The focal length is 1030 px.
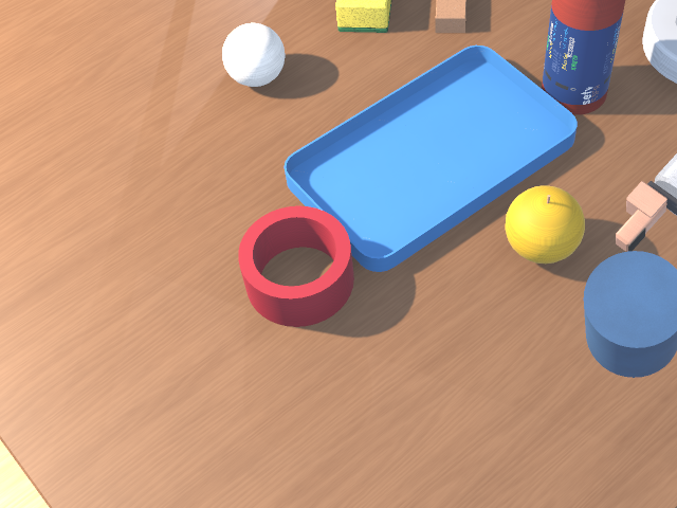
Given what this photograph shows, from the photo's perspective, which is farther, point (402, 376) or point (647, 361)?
point (402, 376)

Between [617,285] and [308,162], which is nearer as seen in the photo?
[617,285]

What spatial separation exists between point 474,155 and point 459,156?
0.015m

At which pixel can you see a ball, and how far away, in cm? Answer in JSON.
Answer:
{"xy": [253, 54], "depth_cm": 106.8}

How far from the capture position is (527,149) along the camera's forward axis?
103.7 cm

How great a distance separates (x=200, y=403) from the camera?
2.971 feet

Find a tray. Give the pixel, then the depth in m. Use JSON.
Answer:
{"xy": [431, 155], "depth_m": 1.043}

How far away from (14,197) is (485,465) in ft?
1.799

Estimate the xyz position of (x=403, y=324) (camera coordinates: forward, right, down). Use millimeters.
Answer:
(936, 59, 64)

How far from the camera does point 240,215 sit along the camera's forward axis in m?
1.022

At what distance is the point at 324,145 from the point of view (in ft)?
3.458

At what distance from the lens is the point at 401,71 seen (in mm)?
1117

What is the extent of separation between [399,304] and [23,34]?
1.882 feet

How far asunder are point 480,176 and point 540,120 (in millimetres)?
96

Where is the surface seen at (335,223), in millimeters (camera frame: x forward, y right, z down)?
(947, -2, -28)

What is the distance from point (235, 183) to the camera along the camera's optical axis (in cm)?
104.5

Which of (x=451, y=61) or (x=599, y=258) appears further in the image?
(x=451, y=61)

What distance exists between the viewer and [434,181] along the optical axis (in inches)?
40.29

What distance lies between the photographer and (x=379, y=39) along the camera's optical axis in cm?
114.8
